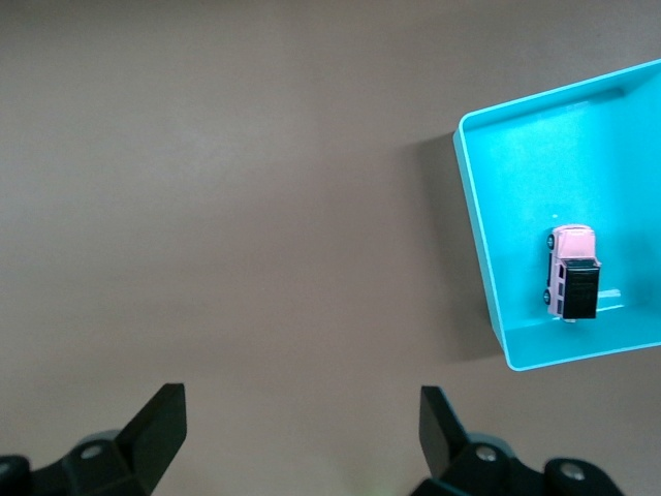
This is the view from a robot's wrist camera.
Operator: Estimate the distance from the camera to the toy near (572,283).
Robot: I'd say 515mm.
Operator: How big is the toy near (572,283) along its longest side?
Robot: It's 129mm long.
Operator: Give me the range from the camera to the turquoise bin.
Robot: Estimated at 534mm.
